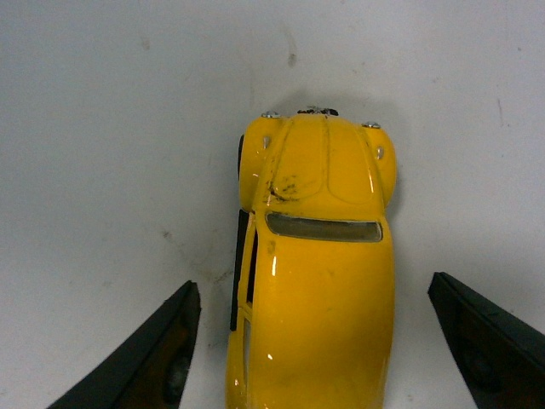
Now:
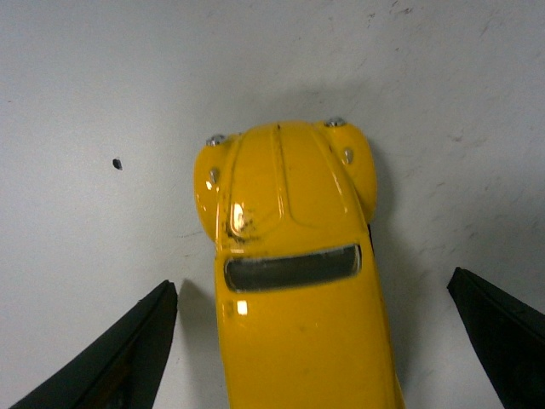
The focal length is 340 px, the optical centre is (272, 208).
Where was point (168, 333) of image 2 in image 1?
on the gripper
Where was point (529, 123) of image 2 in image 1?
out of view
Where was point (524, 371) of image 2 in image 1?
on the gripper
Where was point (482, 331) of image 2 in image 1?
on the gripper
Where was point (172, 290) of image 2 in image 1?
on the gripper
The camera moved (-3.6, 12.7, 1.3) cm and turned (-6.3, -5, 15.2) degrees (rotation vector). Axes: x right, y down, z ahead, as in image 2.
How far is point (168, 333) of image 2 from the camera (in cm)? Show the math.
Match in image 1: it moves with the camera, so can't triangulate
Depth ≈ 9.0 cm
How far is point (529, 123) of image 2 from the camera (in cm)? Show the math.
Match in image 1: out of view, so can't triangulate
Depth ≈ 10.0 cm
